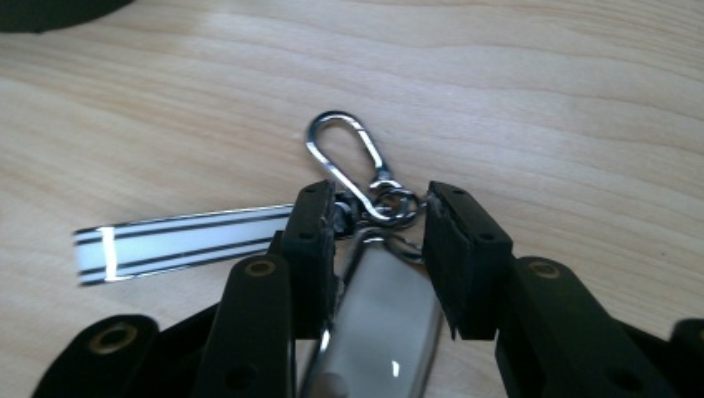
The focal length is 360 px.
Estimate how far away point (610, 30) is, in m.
0.14
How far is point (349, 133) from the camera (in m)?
0.13
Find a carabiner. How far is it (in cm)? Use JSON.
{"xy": [331, 118], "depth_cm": 13.1}
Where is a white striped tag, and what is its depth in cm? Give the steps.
Position in the image: (128, 251)
Opposite edges: (181, 216), (188, 266)
Size in the image = √((188 − 181)² + (266 − 216)²) = 50 px
True size ≈ 1.5 cm
Depth = focal length × true size ÷ size in the image = 360 × 1.5 ÷ 50 = 10.8 cm
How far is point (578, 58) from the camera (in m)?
0.14
